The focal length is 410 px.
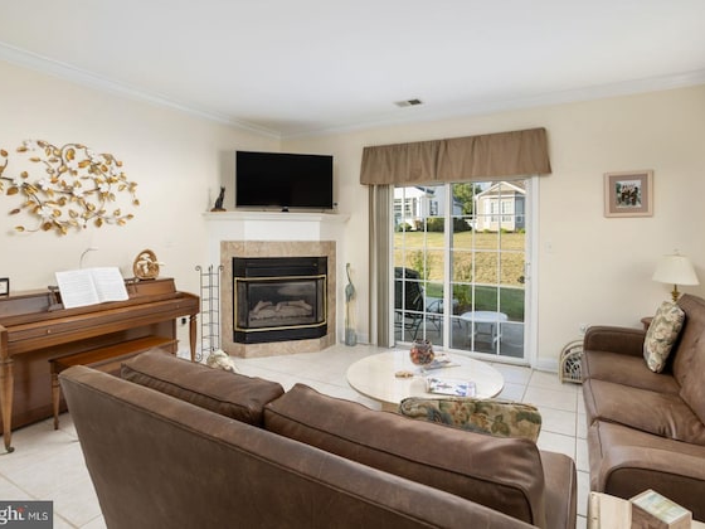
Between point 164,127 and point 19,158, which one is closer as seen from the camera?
point 19,158

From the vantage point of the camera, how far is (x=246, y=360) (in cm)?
443

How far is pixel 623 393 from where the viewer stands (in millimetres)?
2198

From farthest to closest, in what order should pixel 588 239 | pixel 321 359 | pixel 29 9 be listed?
pixel 321 359 > pixel 588 239 > pixel 29 9

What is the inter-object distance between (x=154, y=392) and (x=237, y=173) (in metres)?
3.81

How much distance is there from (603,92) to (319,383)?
12.1 ft

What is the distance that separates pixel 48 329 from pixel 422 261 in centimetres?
343

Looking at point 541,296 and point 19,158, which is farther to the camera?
point 541,296

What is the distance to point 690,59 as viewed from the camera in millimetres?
3029

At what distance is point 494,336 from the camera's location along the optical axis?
14.2 feet

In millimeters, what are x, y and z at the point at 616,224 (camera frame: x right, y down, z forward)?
(2403, -360, 3605)

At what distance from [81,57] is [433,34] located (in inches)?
104

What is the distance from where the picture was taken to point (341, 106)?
4271 millimetres

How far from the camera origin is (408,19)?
2557mm

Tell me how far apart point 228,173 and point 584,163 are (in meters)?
3.80

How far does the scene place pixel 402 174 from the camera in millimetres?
4562

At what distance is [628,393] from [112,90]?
14.9 ft

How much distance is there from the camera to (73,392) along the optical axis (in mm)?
1418

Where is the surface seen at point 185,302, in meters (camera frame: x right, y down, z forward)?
(-1.48, 0.34, 3.71)

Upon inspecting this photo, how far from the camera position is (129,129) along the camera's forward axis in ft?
12.7

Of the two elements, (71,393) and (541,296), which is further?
(541,296)

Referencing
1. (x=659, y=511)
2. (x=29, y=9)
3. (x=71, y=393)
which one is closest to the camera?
(x=659, y=511)

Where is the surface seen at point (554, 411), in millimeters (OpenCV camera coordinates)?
(1539, 1115, 3032)
